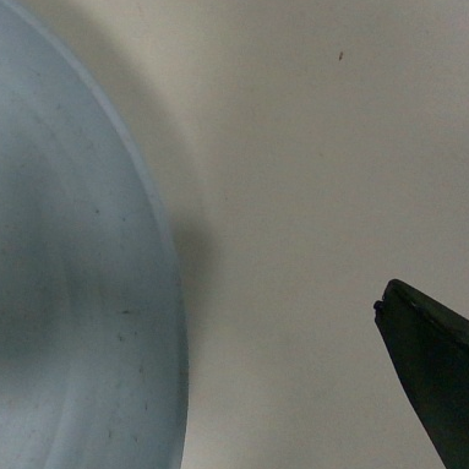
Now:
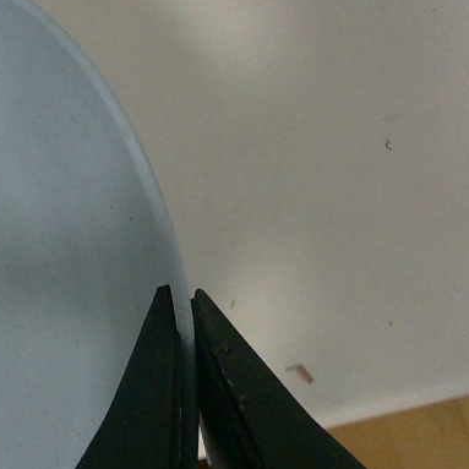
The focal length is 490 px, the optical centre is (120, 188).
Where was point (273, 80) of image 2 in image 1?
[343, 168]
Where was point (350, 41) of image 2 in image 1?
[437, 128]
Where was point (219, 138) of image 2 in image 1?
[273, 239]
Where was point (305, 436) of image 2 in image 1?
on the gripper
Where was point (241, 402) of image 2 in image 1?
on the gripper
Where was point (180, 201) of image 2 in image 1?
[220, 319]
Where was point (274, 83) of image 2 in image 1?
[344, 173]
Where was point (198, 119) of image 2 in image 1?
[247, 210]
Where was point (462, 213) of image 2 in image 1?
out of view
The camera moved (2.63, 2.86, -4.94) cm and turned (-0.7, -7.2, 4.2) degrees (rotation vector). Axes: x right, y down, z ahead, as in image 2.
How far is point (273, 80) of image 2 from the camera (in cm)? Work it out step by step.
Match in image 1: (343, 168)
Lens distortion: small
Corrected for the turn = (343, 168) rotated by (0.7, 7.2, -4.2) degrees = (420, 141)
Parallax in x = 420 − 273 = 147 px
Pixels from centre = 420 − 120 = 300 px
Depth = (focal length × move right − pixels from centre × move ahead) / parallax = (490 × 2.63 − 300 × (-4.94)) / 147 = (1288.7 − (-1482)) / 147 = 2770.7 / 147 = 18.8 cm
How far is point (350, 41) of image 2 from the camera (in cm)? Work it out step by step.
Match in image 1: (437, 128)
Lens distortion: small
Corrected for the turn = (437, 128) rotated by (0.7, 7.2, -4.2) degrees = (527, 88)
Parallax in x = 527 − 350 = 177 px
Pixels from centre = 527 − 120 = 407 px
Depth = (focal length × move right − pixels from centre × move ahead) / parallax = (490 × 2.63 − 407 × (-4.94)) / 177 = (1288.7 − (-2010.58)) / 177 = 3299.28 / 177 = 18.6 cm
